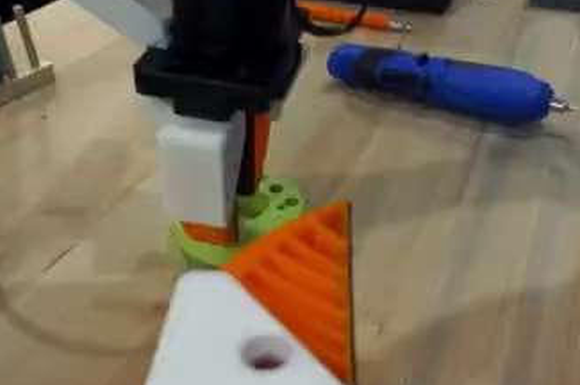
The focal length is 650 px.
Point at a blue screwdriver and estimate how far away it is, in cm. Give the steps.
Pixel: (495, 93)
Edges: (329, 60), (574, 109)
Span in pixels = √((574 - 329)² + (109 - 60)²) = 250 px
True span ≈ 23.0 cm
Depth = focal length × true span / span in pixels = 650 × 23.0 / 250 = 59.8 cm
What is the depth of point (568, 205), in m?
0.481
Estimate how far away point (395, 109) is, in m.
0.591
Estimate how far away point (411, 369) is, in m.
0.355
